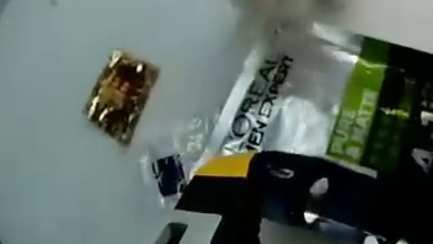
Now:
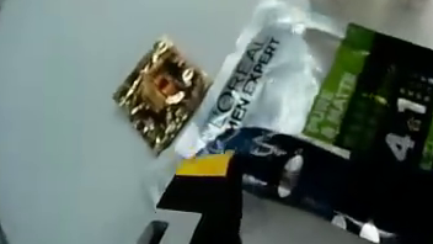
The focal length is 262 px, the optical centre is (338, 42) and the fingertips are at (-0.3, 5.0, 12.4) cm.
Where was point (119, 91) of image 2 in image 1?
[87, 104]
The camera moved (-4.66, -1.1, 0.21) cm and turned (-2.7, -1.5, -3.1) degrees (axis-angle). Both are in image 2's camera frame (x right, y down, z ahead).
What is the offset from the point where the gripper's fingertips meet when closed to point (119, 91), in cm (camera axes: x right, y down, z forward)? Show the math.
Match in image 1: (87, 104)
Lens distortion: too large to triangulate
Depth by eye ≈ 13.8 cm
Right of the camera ≈ -15.9 cm
Down from the camera ≈ 3.6 cm
Offset = (right, down, depth) - fingertips = (-15.9, 3.6, 13.8) - (-0.3, 5.0, 12.4) = (-15.6, -1.4, 1.4) cm
Between the fingers? no
